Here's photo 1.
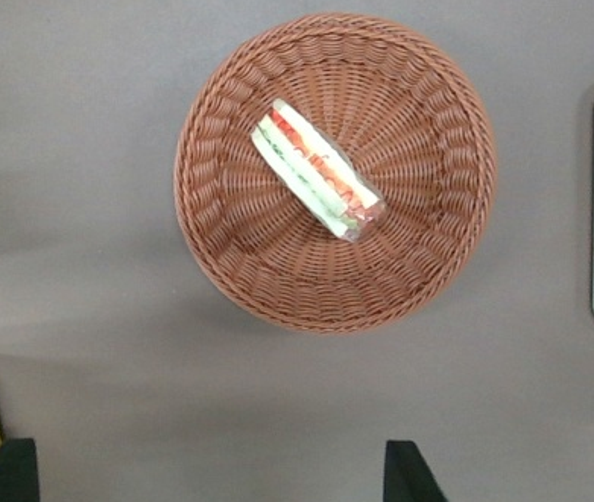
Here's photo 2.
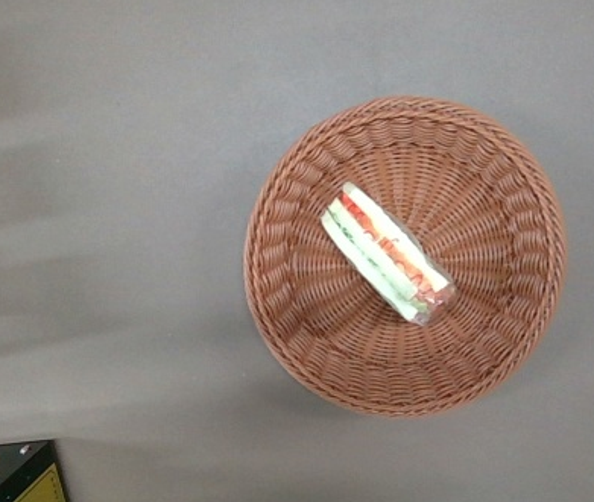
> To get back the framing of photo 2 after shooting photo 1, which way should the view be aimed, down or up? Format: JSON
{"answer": "up"}
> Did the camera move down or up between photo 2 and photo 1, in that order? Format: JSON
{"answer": "down"}
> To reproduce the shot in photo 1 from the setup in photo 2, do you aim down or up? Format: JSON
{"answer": "down"}
